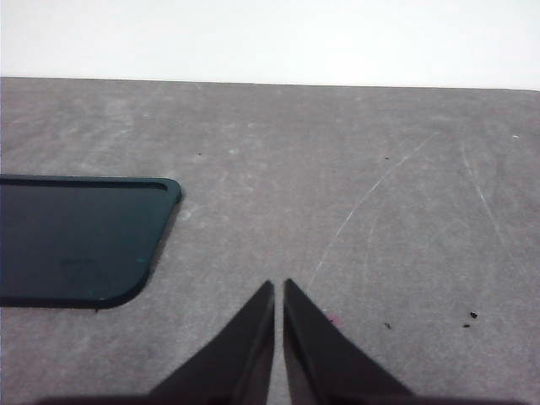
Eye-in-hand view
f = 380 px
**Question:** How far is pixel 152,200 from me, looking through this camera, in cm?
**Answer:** approximately 36cm

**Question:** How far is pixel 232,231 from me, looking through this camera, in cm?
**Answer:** approximately 33cm

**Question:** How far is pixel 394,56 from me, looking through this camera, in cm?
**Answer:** approximately 64cm

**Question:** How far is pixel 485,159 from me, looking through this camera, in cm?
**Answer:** approximately 46cm

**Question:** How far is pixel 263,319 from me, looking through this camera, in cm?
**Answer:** approximately 9cm

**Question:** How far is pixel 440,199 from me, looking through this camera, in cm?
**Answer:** approximately 38cm

